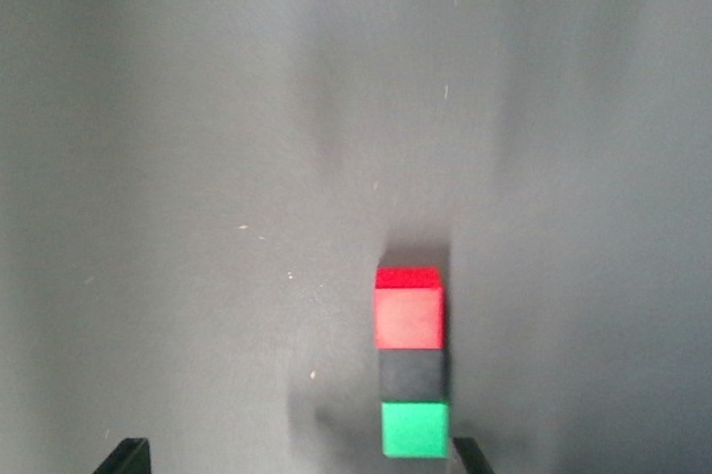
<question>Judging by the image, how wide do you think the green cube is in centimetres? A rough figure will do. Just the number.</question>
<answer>3</answer>
